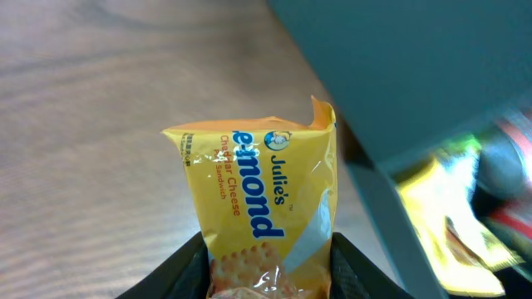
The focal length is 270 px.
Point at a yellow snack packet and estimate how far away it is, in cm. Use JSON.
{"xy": [259, 162], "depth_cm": 7.8}
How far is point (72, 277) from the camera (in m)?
0.246
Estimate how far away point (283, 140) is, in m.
0.078
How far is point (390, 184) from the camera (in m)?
0.166
